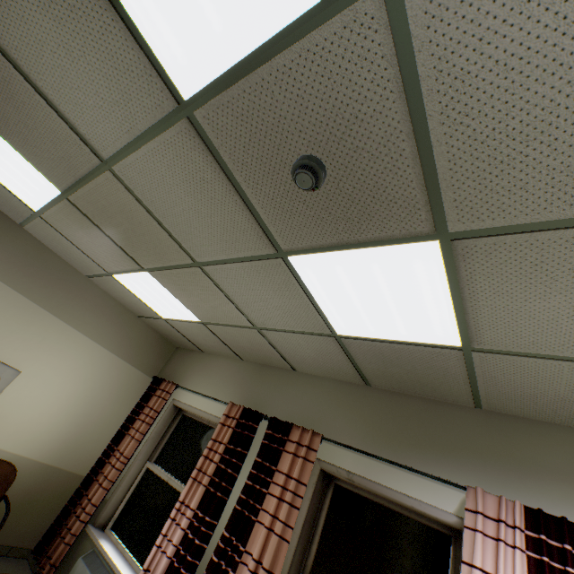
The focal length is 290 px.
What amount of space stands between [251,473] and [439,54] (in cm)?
348

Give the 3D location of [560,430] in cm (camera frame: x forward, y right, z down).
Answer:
(220, 210, 111)

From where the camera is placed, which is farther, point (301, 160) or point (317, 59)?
point (301, 160)

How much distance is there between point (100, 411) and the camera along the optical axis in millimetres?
4547

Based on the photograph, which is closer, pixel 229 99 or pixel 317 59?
pixel 317 59

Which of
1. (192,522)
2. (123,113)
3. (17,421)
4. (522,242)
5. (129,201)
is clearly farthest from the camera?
(17,421)

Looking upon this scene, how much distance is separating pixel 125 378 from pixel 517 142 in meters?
5.61

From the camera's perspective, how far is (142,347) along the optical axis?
199 inches

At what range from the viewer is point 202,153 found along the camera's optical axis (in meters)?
1.61

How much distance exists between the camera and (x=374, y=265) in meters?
1.72

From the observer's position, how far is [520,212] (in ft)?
3.80

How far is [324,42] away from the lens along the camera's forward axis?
3.28 feet

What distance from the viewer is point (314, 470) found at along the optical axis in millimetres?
2844

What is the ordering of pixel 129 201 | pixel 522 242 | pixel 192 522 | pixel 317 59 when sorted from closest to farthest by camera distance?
pixel 317 59, pixel 522 242, pixel 129 201, pixel 192 522

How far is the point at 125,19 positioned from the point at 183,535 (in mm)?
4041

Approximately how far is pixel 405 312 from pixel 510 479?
1.56 metres

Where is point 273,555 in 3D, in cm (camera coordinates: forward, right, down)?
(239, -12, 224)

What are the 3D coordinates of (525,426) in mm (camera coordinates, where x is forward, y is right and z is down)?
(2322, 1927, 1128)

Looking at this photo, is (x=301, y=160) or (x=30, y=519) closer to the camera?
(x=301, y=160)

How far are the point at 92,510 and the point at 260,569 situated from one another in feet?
8.88

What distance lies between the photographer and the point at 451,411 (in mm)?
2641

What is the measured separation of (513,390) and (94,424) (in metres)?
5.41

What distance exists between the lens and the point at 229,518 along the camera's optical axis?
283 centimetres
